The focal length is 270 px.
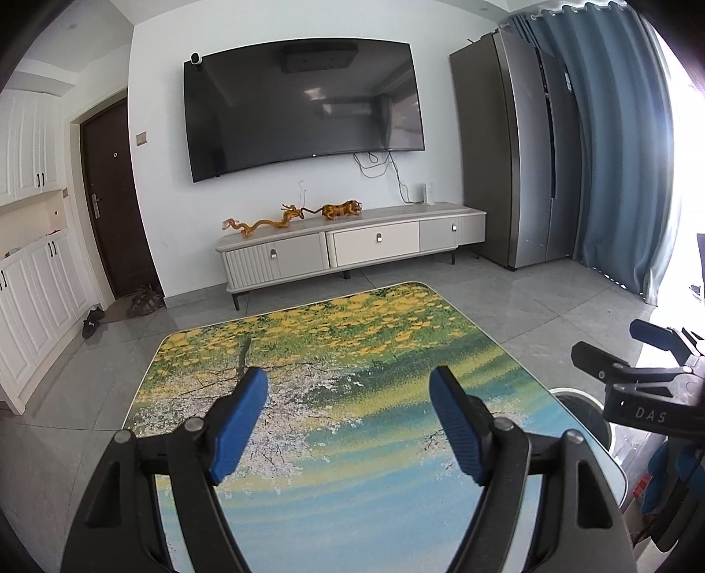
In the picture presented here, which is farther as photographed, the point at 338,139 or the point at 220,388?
the point at 338,139

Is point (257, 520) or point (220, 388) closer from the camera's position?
point (257, 520)

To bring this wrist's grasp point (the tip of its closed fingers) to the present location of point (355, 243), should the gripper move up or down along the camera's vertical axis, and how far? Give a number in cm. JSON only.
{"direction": "up", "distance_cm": 35.2}

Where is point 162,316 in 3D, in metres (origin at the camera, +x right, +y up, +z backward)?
(-1.320, -0.139, -1.587)

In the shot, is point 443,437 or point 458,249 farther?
point 458,249

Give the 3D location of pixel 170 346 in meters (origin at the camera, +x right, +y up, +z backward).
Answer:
(-0.365, -0.101, -0.460)

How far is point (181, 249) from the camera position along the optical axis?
1.567 meters

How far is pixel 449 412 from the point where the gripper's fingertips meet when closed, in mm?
58

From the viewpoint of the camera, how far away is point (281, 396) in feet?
1.096

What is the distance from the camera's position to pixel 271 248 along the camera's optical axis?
145.2cm

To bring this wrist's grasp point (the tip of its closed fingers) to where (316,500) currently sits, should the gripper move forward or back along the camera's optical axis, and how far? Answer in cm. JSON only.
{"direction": "forward", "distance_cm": 7.0}

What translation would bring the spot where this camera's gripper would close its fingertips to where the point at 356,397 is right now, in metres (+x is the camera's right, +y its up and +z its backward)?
(0.010, -0.091, -0.191)

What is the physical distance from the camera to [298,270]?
1.560 metres

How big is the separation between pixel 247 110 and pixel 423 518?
183.9 centimetres

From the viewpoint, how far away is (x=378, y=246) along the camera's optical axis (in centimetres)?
163.0

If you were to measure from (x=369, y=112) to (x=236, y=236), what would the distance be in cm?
116.3

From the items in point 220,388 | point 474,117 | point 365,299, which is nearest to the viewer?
point 220,388

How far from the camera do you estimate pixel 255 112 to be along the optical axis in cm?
128.0

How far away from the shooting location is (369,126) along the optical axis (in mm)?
1498

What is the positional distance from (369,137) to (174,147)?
4.208 ft

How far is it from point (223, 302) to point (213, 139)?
3.469 feet

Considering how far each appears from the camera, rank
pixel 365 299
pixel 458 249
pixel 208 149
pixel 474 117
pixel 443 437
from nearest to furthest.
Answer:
pixel 443 437
pixel 365 299
pixel 208 149
pixel 474 117
pixel 458 249

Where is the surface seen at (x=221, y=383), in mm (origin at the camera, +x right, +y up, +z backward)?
(-193, -131, -362)

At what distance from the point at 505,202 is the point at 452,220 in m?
0.407

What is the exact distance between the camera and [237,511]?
0.185 m

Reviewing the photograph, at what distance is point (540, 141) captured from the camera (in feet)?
4.025

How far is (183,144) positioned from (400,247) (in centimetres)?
158.0
